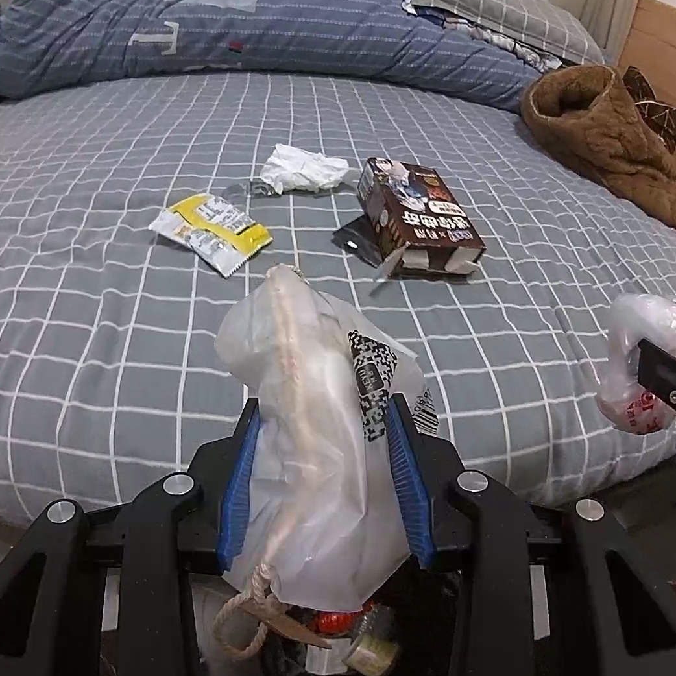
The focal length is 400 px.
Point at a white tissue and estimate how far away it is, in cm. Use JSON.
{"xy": [292, 169], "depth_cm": 45.6}
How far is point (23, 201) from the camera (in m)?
0.41
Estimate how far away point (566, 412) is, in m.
0.30
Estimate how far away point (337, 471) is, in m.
0.10
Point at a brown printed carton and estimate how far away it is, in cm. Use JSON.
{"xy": [411, 209], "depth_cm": 38.0}
